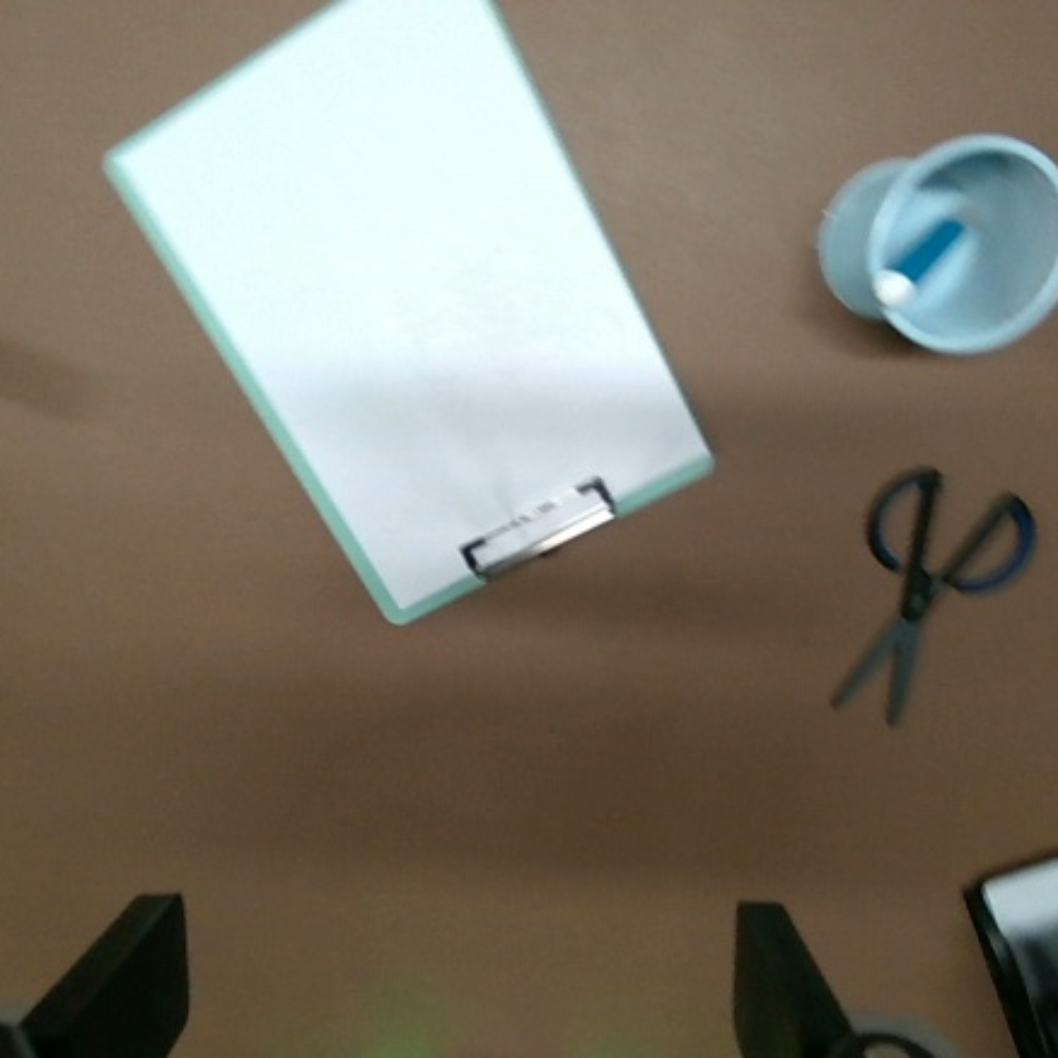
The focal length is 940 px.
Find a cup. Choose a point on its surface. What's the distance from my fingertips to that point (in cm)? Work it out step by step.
Where the fingertips would meet: at (468, 924), depth ≈ 16.4 cm
Cup: at (1051, 245), depth ≈ 42.0 cm
Ahead = object depth − fingertip depth = 42.0 − 16.4 = 25.6 cm
Right of the fingertips ≈ 24.7 cm
Down from the fingertips ≈ -21.3 cm
Straight-line distance = √(ahead² + right² + down²) = √(25.6² + 24.7² + (-21.3)²) = 41.5 cm
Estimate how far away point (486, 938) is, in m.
0.664
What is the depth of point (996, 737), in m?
0.596
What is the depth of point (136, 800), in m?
0.640
